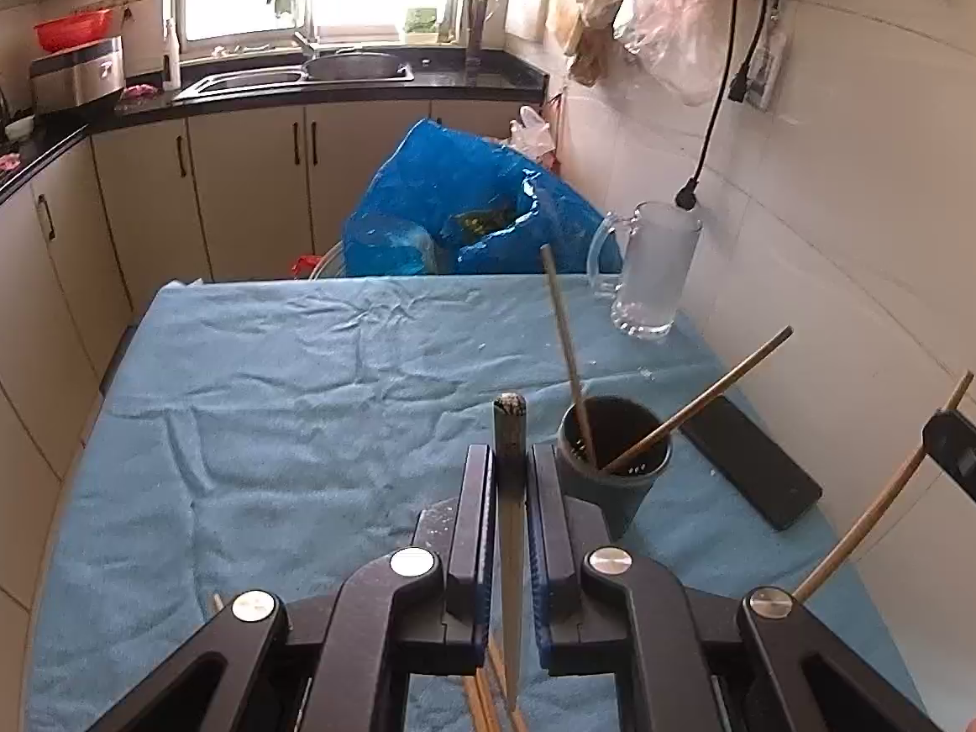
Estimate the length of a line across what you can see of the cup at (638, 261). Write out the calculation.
Physical span ≈ 16.1 cm
Edge pixels: (619, 327), (656, 201)
Span in the image = √((656 - 619)² + (327 - 201)²) = 131 px
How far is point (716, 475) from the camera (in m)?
0.457
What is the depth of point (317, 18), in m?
1.645
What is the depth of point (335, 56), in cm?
139.3
